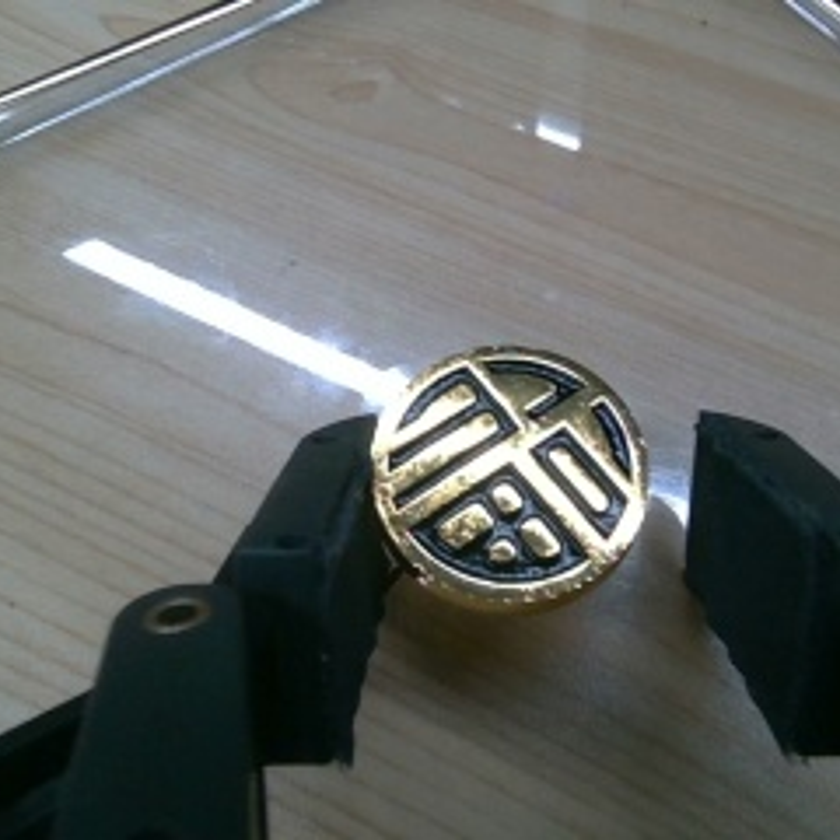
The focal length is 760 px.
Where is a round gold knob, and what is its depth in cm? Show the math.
Position in the image: (509, 449)
Endpoints: (376, 479), (645, 479)
Size in pixels = 645 − 376 = 269 px
Actual size ≈ 3.0 cm
Depth = focal length × actual size ÷ size in pixels = 760 × 3.0 ÷ 269 = 8.5 cm
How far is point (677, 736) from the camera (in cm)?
10.3
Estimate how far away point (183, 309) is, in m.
0.13
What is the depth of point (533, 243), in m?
0.14
